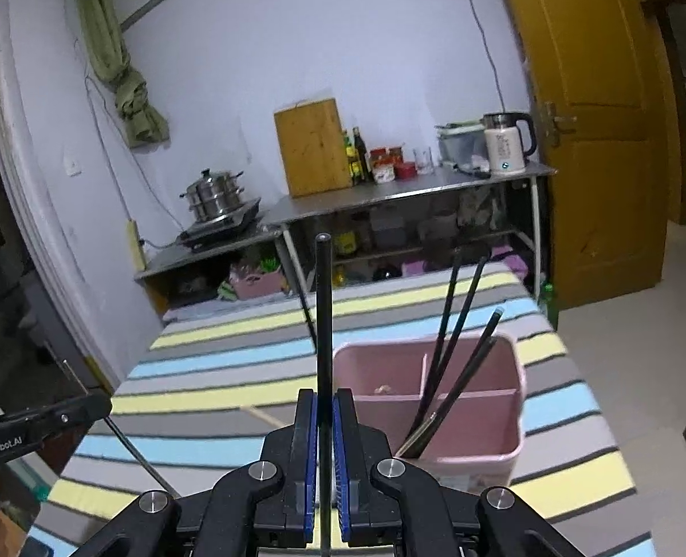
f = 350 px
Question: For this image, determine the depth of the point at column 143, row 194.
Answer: Approx. 1527mm

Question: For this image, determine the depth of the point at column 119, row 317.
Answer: Approx. 1281mm

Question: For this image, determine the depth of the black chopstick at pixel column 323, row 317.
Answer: Approx. 102mm

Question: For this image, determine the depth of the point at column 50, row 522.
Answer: Approx. 272mm

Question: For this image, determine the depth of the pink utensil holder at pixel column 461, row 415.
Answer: Approx. 234mm

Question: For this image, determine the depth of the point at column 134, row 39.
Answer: Approx. 1328mm

